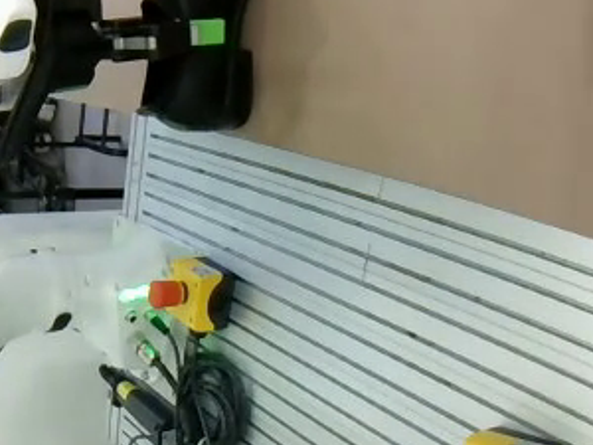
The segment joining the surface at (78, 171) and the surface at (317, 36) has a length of 273 centimetres.
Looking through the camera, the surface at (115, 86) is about 88 centimetres away.
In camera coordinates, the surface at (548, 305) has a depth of 60 centimetres.
